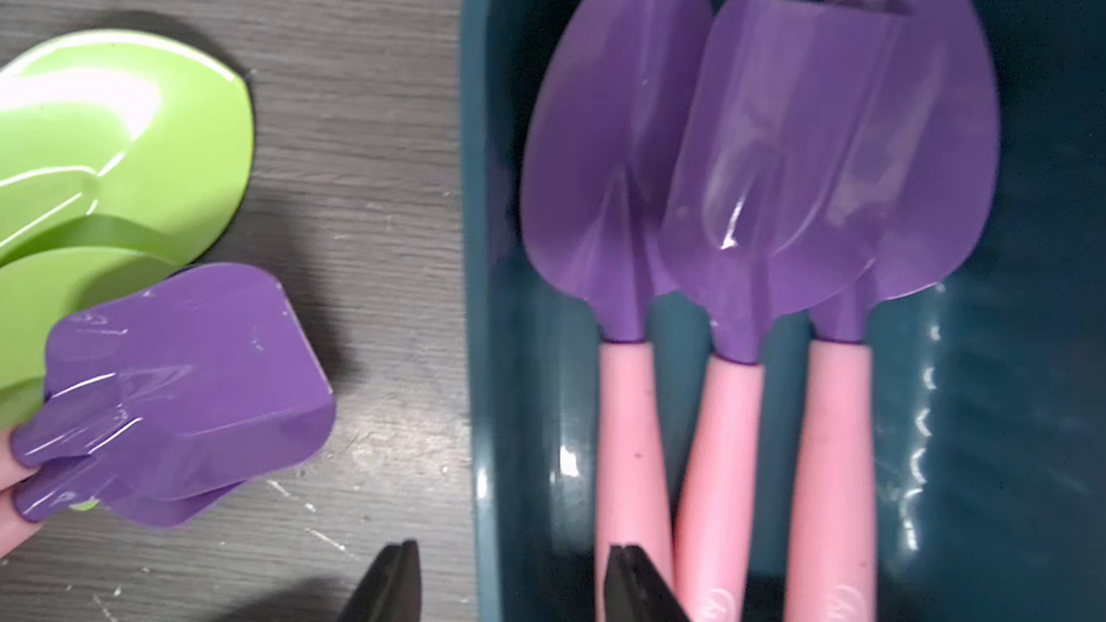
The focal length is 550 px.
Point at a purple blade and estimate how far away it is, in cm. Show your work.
Pixel: (609, 119)
Edge pixels: (532, 120), (679, 139)
Apparent span = √((679 − 532)² + (139 − 120)²) = 148 px
Physical span ≈ 4.1 cm
Depth = focal length × physical span / apparent span = 550 × 4.1 / 148 = 15.2 cm
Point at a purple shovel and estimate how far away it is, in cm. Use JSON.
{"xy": [922, 153], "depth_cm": 15.4}
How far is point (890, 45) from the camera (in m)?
0.143
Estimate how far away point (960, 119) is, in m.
0.151
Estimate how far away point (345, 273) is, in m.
0.189
